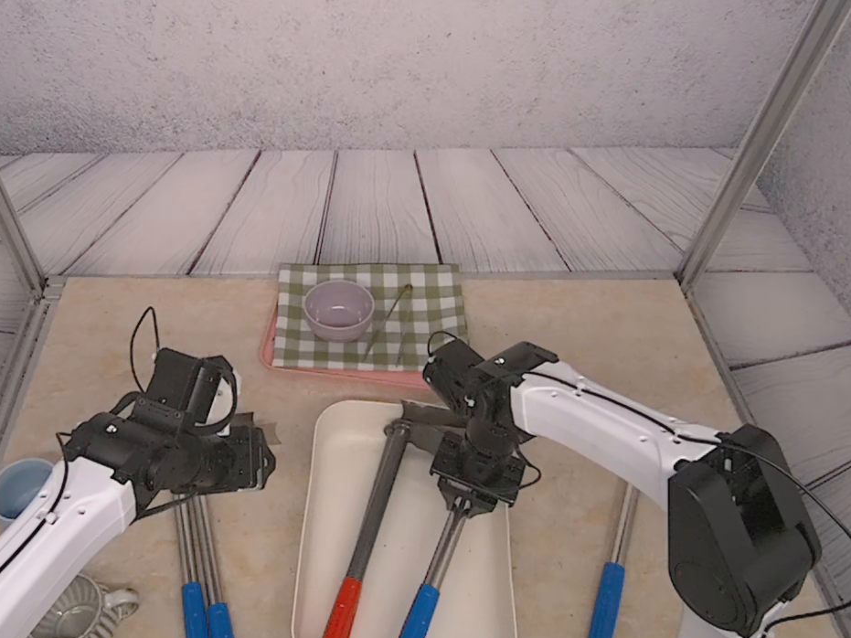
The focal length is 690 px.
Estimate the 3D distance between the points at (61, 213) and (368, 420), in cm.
62.9
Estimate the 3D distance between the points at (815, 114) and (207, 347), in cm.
94.5
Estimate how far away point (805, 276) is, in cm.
97.2
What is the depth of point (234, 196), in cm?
114.7
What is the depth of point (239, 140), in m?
1.07
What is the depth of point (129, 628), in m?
0.84
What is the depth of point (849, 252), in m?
0.90
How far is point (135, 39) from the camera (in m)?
0.95
